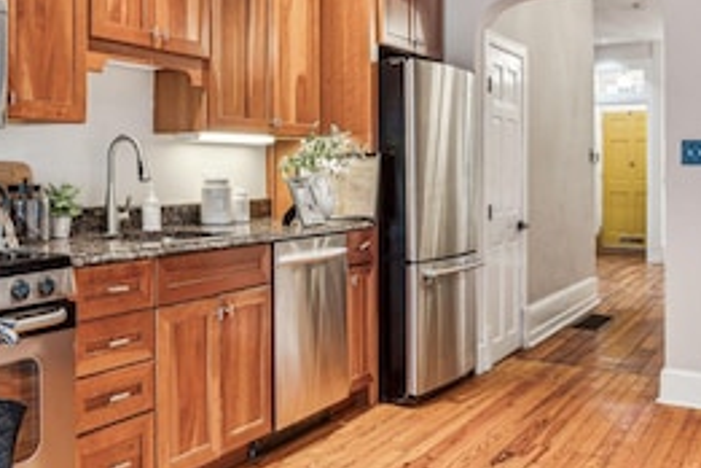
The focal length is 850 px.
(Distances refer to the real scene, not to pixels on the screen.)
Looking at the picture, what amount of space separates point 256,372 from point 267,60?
1.51 m

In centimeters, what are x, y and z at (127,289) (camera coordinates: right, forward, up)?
(-73, 270, -18)

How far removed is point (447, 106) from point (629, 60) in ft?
24.9

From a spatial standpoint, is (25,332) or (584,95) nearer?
(25,332)

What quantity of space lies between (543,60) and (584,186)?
60.0 inches

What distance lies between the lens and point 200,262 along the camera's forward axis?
119 inches

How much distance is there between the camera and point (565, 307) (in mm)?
6809

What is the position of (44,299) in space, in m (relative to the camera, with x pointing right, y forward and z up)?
(-0.86, 2.32, -0.18)

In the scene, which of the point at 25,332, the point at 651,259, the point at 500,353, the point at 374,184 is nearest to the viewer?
the point at 25,332

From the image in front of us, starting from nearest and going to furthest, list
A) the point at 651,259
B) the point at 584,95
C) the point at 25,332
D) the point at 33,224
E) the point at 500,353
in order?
the point at 25,332 < the point at 33,224 < the point at 500,353 < the point at 584,95 < the point at 651,259

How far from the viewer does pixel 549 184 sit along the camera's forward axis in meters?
6.63

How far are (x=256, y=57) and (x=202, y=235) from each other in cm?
100

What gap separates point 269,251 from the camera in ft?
11.3

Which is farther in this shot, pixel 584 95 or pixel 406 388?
pixel 584 95

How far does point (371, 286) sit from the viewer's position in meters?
4.27

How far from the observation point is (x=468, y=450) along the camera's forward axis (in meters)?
3.71

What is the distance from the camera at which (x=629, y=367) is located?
534 centimetres

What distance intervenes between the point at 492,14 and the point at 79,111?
2.98 metres

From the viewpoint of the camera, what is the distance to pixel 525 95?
5796 mm

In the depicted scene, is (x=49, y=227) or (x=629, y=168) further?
(x=629, y=168)

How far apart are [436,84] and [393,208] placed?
2.30 ft

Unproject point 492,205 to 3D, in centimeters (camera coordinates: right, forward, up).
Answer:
(84, 520, 18)

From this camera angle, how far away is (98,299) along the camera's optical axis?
2596mm
